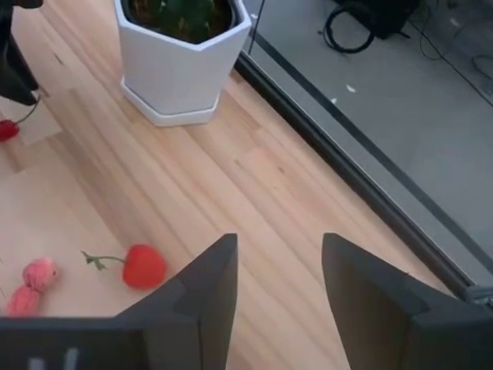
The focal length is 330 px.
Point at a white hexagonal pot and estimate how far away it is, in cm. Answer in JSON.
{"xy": [177, 71], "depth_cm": 33.2}
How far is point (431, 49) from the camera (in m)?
2.268
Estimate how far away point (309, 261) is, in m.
0.385
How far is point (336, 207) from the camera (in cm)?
43.2
